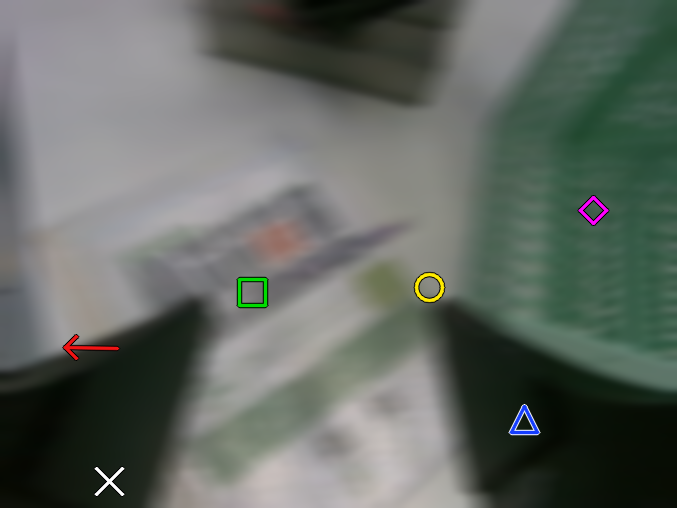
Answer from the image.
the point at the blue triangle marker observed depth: 0.08 m
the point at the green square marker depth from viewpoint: 0.34 m
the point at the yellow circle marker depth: 0.36 m
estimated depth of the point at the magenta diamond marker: 0.36 m
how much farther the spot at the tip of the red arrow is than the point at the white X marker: 0.22 m
